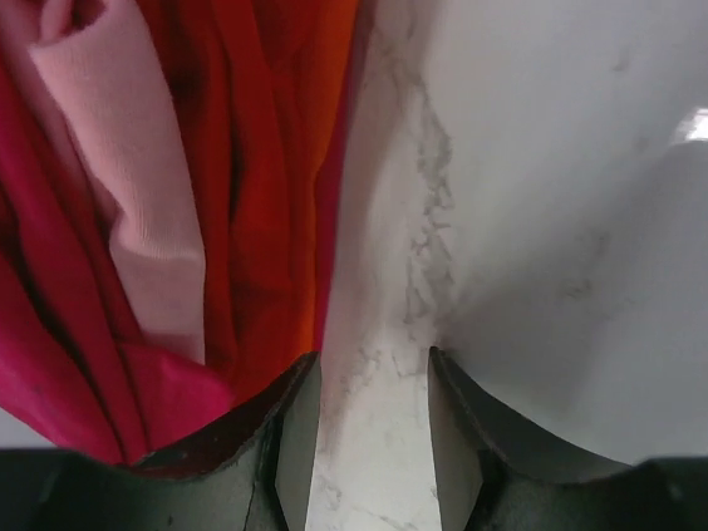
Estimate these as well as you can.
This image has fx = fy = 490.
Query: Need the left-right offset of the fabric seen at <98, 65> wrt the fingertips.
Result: left by 0.049 m
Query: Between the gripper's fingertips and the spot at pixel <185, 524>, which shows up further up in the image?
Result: the gripper's fingertips
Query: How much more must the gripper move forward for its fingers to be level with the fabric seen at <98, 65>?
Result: approximately 0.008 m
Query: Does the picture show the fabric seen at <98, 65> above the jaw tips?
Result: yes
